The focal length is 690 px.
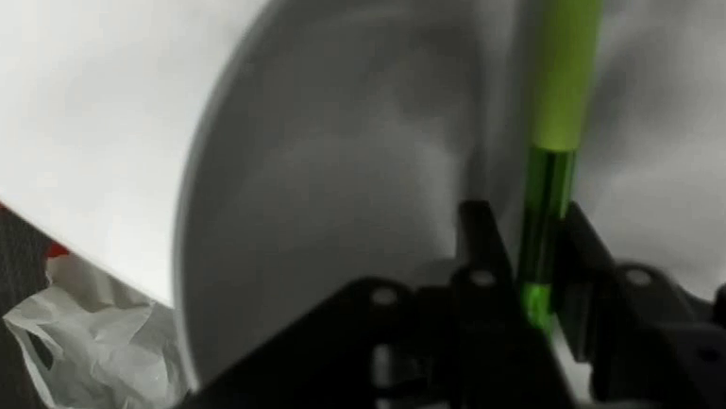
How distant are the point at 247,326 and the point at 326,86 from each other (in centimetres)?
4.6

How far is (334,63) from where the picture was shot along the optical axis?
4.74 inches

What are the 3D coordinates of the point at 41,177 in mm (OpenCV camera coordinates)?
(-85, -7, 186)

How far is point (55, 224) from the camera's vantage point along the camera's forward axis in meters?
0.192

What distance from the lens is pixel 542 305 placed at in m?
0.164

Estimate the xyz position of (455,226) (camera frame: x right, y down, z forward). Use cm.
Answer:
(2.2, 0.5, 16.7)

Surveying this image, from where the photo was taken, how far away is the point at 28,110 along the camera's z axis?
0.584ft

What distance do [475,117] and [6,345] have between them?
1268mm

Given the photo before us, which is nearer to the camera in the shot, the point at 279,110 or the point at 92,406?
the point at 279,110

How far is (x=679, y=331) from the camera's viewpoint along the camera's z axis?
0.103 metres

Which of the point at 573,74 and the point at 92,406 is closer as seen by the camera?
the point at 573,74

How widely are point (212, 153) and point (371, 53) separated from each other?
0.040 meters

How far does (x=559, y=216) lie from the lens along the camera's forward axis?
15.4cm

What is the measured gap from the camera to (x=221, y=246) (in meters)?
0.117

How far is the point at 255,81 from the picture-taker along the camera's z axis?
103 mm

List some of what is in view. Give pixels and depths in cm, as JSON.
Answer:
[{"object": "green pen", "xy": [565, 67], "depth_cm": 13.8}, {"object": "grey bowl", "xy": [309, 189], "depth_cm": 13.3}]

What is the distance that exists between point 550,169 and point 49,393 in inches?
31.57
